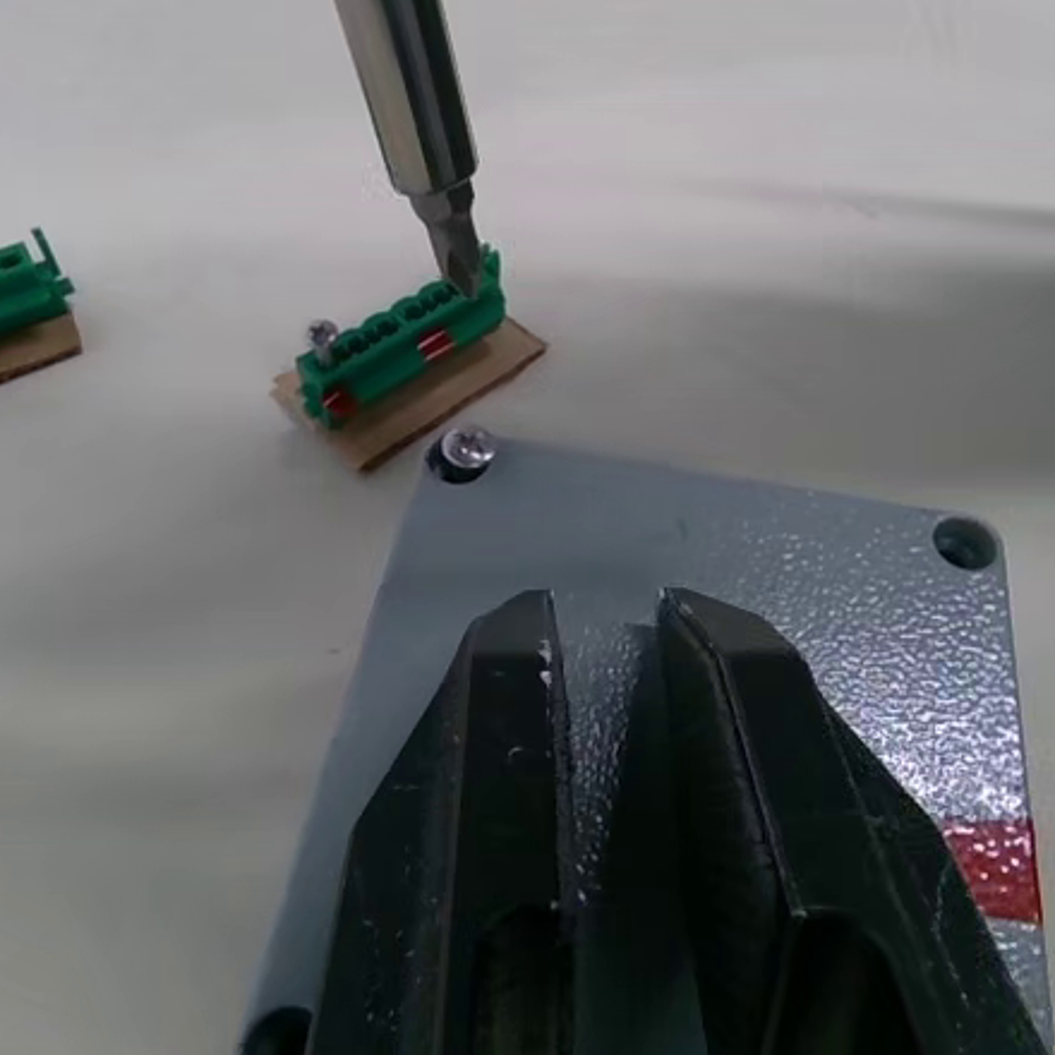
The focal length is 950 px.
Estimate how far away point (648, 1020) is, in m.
0.078
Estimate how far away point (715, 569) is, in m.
0.108
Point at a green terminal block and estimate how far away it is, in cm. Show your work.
Location: (384, 353)
Edges: (303, 401), (500, 286)
Span in pixels = √((500 - 303)² + (401 - 286)²) = 228 px
Physical span ≈ 4.6 cm
Distance from the camera = focal length × physical span / span in pixels = 950 × 4.6 / 228 = 19.2 cm
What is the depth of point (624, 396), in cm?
19.6
